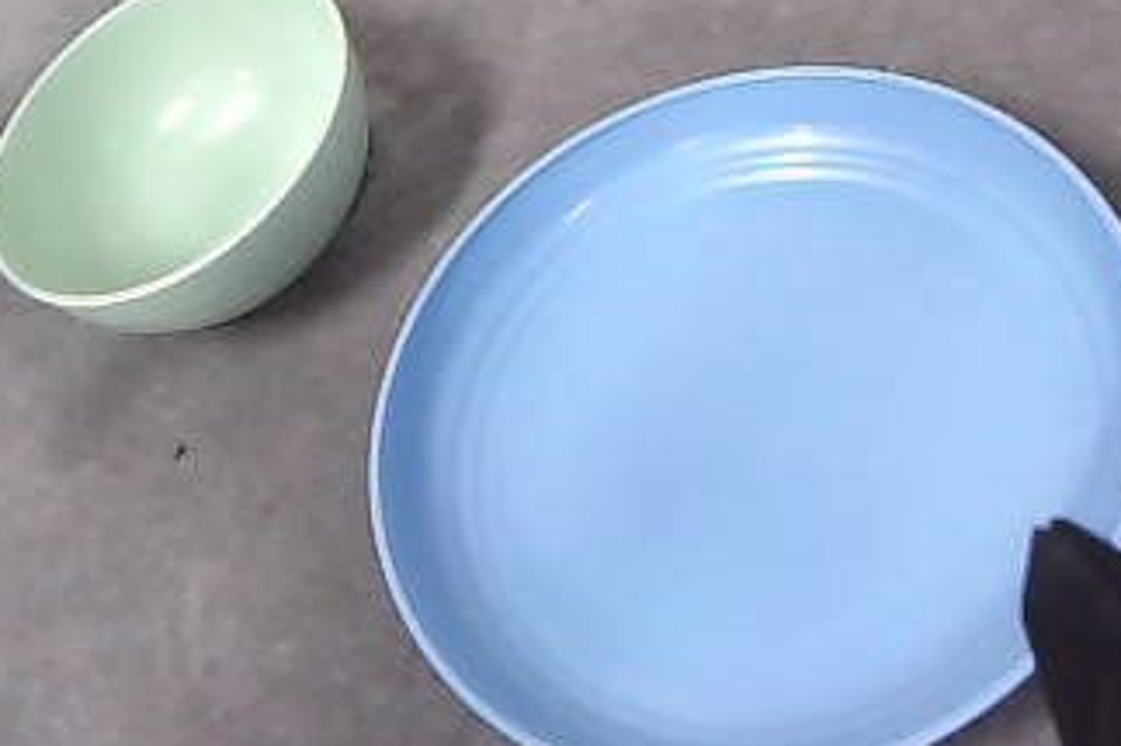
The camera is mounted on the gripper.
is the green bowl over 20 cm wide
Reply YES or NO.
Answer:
NO.
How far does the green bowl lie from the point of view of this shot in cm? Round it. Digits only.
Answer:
56
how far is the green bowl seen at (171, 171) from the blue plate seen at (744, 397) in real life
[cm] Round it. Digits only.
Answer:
24
